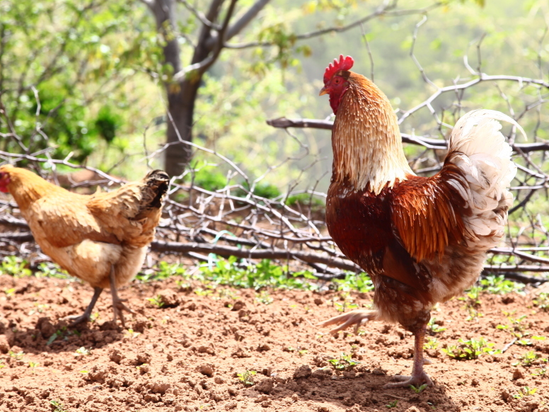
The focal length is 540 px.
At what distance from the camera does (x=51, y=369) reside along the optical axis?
3.70m

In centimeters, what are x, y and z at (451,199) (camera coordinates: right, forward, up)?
(104, 313, 4)

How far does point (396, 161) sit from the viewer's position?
346 cm

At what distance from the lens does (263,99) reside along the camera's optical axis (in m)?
17.8

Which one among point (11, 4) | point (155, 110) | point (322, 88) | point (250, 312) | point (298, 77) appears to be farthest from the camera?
point (298, 77)

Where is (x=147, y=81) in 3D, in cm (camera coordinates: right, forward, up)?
(-355, 1540, 350)

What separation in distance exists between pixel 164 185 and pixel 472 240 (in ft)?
8.00

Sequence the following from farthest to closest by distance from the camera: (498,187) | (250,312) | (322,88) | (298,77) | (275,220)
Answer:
(298,77)
(275,220)
(250,312)
(322,88)
(498,187)

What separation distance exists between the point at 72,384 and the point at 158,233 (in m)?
2.68

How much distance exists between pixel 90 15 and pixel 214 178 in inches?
221

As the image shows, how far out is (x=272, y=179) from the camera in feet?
58.7

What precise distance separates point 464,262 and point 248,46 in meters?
6.64

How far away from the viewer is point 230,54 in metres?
15.9

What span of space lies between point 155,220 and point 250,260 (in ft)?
4.18

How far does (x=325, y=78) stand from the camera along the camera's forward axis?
366cm

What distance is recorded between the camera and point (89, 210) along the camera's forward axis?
4.50 m

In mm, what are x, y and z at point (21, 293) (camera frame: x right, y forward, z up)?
(-2347, 5169, -812)

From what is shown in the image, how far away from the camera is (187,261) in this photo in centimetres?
680

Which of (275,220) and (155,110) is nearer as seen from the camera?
(275,220)

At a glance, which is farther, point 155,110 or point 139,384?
point 155,110

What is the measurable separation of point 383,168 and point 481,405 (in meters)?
1.49

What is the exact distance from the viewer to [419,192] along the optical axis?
3.21 metres

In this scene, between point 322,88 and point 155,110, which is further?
point 155,110
